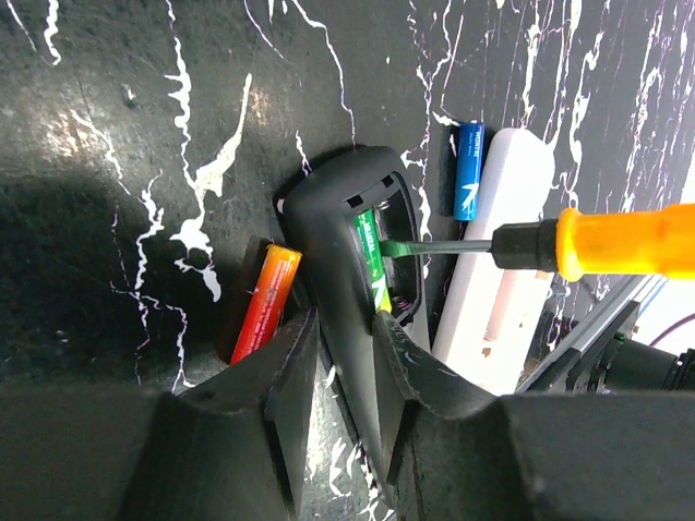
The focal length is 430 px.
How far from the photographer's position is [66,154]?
3.63 inches

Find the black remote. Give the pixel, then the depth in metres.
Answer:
(345,211), 0.128 metres

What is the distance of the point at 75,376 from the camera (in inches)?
4.16

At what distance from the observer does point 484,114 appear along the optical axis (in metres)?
0.20

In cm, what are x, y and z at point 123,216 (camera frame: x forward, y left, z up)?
(10.4, 5.5, 1.1)

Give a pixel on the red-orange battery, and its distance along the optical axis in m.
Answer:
(267, 293), 0.131 m

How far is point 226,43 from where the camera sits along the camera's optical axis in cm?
10.9

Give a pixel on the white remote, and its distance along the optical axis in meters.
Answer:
(460,315), 0.203 meters

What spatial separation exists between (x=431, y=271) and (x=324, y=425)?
0.08m

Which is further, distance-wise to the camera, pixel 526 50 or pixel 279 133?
pixel 526 50

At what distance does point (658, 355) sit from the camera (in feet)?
1.42

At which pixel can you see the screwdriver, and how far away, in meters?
(609, 244), 0.102 meters

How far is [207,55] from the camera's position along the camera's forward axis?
4.20 inches

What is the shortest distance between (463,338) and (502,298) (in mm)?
35

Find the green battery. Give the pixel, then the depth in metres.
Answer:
[369, 241], 0.136 metres

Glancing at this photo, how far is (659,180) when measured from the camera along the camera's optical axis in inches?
18.24

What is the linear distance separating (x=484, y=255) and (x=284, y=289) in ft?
0.36

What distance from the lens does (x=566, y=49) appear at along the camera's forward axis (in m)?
0.24

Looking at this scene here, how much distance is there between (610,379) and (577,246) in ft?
1.42

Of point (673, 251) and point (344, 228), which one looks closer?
point (673, 251)

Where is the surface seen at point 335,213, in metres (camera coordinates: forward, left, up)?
(0.127, 0.004, 0.014)

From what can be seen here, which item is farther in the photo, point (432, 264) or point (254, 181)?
point (432, 264)
